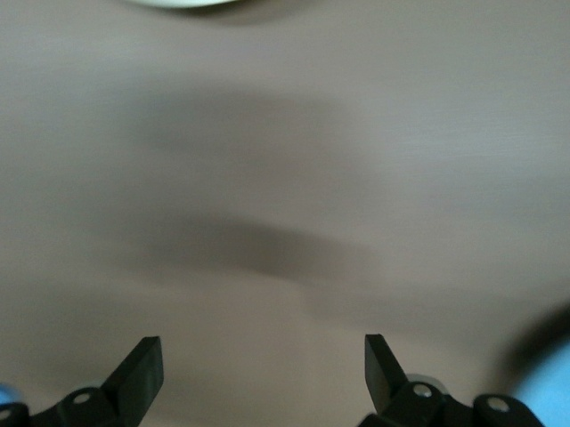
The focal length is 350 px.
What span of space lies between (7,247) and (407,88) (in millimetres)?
301

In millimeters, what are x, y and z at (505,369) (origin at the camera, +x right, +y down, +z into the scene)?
(154, 109, 241)

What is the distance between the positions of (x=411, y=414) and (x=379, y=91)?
0.17m

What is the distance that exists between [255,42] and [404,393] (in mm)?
194

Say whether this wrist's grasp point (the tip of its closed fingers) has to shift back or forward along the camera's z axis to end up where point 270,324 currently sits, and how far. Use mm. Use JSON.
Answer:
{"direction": "forward", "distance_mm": 86}

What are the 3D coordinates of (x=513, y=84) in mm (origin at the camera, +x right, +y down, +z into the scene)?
(131, -75, 197)

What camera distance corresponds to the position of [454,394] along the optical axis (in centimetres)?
25.0

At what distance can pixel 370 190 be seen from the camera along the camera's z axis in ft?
0.72

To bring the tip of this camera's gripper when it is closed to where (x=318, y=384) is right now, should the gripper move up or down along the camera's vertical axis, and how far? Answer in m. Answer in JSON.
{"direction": "down", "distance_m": 0.069}

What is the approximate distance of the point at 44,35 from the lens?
21.5 centimetres

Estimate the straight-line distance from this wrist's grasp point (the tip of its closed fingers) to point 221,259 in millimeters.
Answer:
89

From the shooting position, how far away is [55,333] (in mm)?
269

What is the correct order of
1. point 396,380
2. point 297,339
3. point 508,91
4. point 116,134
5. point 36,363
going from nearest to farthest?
1. point 396,380
2. point 508,91
3. point 116,134
4. point 297,339
5. point 36,363

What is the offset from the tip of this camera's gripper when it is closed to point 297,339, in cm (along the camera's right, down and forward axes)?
(1.8, 3.1, 8.7)

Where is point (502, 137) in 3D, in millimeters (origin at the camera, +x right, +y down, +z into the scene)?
(129, -47, 205)

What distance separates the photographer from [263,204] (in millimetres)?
228

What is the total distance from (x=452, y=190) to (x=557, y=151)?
0.06m

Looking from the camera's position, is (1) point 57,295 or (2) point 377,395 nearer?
(2) point 377,395

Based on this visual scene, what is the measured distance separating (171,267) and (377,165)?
0.16 m

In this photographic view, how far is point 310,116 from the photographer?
212 mm

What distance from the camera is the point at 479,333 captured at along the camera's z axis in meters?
0.24

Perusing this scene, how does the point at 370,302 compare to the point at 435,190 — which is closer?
the point at 435,190

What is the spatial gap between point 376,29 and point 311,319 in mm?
191

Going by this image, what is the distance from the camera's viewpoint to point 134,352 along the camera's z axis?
0.431 feet

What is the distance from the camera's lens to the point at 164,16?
205 millimetres

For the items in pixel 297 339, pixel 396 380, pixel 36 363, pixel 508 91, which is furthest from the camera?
pixel 36 363

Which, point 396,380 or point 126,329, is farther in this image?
point 126,329
